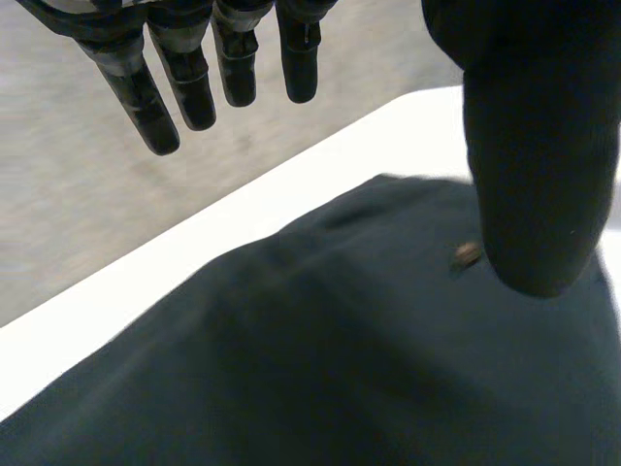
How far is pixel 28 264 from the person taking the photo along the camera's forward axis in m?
0.567

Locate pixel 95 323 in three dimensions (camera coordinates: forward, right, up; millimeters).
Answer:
(459, -262, -106)

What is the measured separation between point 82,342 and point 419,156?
19.27 inches

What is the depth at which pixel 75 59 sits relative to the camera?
54.8 centimetres

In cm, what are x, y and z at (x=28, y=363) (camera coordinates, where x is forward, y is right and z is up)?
(43.2, -32.3, -14.6)

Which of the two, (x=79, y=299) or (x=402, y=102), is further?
(x=402, y=102)

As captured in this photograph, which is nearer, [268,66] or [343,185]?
[343,185]

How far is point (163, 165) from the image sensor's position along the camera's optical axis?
0.646 metres

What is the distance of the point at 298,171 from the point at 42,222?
0.410m

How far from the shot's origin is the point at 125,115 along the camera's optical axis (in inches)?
23.58

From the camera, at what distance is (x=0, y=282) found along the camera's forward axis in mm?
552

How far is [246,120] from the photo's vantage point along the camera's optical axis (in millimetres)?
713

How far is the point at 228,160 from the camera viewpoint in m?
0.710

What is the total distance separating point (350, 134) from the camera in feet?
2.538

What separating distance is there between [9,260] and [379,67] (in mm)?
795

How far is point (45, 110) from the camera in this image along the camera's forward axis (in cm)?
54.1

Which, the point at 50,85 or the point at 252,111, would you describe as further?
the point at 252,111

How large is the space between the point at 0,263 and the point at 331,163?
52.5cm

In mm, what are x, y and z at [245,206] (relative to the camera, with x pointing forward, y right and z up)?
(632, -108, 50)

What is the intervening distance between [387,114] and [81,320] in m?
0.676

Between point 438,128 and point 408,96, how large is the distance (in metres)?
0.308
